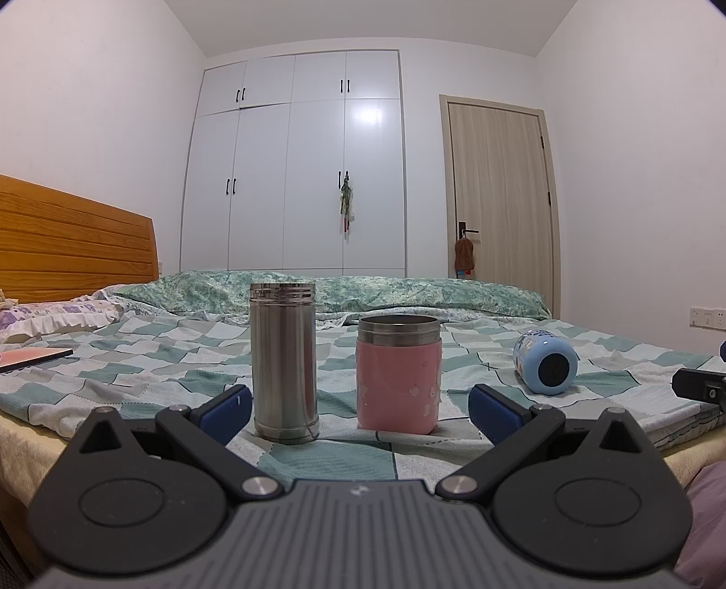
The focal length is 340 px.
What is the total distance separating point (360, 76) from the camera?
2.35m

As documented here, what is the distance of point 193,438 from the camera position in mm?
74

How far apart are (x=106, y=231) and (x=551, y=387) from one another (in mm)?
2018

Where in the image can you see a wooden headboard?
(66, 245)

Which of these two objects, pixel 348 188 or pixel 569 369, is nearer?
pixel 569 369

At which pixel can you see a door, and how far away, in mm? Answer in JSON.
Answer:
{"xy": [500, 204], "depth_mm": 2351}

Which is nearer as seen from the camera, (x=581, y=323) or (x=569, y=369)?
(x=569, y=369)

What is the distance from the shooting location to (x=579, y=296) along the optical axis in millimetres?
2118

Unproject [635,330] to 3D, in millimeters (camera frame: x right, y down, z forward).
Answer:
(1575, 195, 1505)

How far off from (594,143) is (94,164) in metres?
3.10

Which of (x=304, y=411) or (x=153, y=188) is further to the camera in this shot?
(x=153, y=188)

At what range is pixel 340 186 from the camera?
2362 millimetres

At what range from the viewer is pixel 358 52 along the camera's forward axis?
2.34 meters

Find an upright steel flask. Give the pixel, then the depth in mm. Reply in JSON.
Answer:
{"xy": [284, 361], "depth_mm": 289}

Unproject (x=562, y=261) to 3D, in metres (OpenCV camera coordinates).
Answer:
(1.562, -0.268, 2.342)

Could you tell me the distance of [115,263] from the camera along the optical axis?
1.53 m

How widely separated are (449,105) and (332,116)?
92.6 centimetres

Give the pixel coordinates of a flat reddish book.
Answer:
(32, 355)

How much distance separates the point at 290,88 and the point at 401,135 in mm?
993

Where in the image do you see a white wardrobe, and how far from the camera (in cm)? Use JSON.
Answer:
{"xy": [299, 172], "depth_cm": 236.6}

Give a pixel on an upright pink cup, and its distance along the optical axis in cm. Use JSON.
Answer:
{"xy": [398, 380], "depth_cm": 29.1}

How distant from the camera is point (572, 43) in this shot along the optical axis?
1.68 metres

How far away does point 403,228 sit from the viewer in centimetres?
236.1
